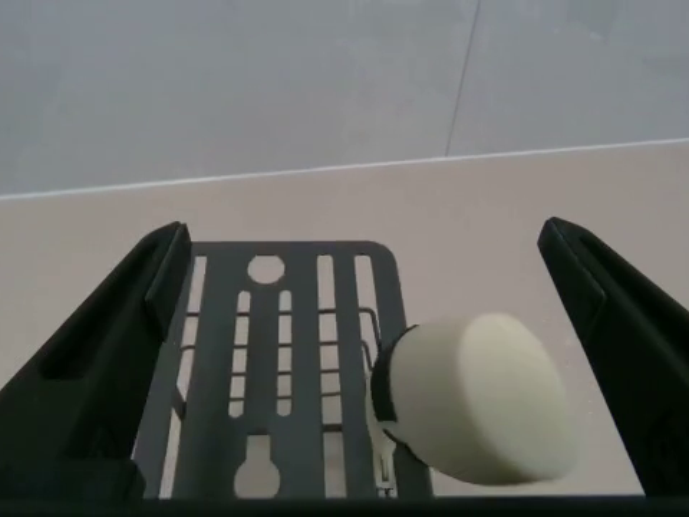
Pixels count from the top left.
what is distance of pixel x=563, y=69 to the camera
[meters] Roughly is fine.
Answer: 0.64
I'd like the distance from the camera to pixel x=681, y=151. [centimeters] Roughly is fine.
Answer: 76
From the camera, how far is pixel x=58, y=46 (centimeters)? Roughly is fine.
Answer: 46
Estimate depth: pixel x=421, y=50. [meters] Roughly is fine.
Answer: 0.57
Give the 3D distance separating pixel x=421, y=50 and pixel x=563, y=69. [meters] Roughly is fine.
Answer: 0.22
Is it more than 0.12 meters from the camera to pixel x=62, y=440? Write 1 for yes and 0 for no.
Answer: 0
